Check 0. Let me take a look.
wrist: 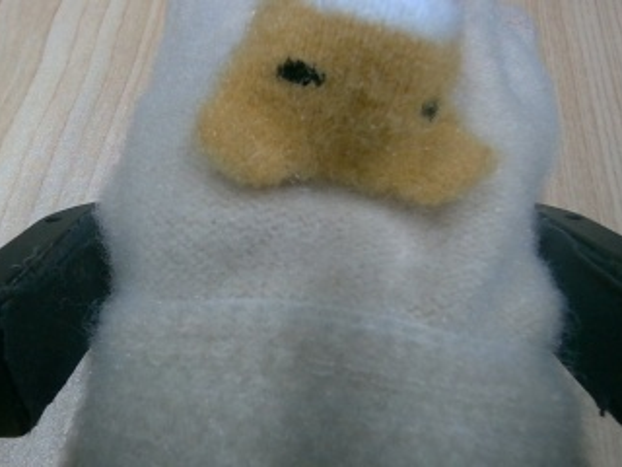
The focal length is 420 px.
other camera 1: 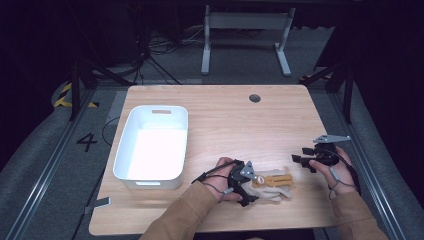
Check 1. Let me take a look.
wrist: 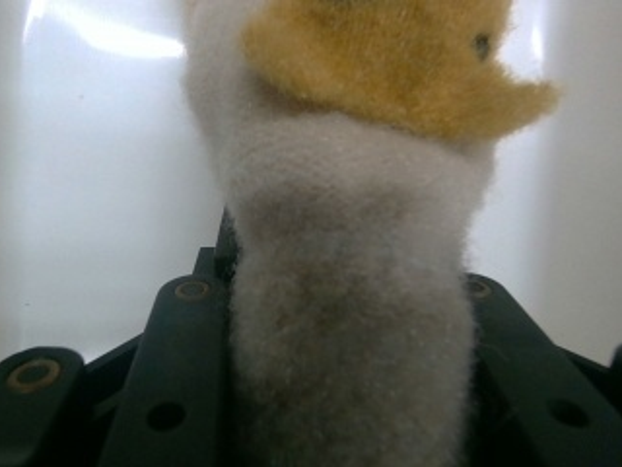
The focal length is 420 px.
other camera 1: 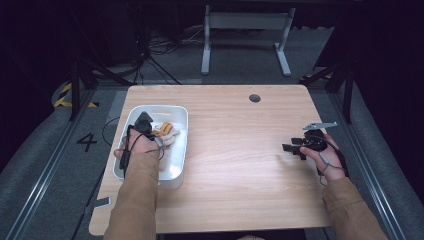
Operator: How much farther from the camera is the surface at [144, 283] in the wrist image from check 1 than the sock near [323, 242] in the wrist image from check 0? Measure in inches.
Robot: 2.7 inches.
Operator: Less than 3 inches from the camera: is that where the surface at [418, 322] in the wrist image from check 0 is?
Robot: Yep.
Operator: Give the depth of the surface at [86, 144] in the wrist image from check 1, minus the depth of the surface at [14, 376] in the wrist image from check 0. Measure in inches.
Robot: 2.8 inches.
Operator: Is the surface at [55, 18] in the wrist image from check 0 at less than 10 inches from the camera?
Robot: Yep.
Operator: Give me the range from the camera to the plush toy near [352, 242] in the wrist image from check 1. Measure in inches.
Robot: About 2.6 inches.
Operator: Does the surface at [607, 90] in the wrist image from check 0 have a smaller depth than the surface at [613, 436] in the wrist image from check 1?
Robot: Nope.
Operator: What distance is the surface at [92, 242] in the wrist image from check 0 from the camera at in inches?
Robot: About 3.0 inches.
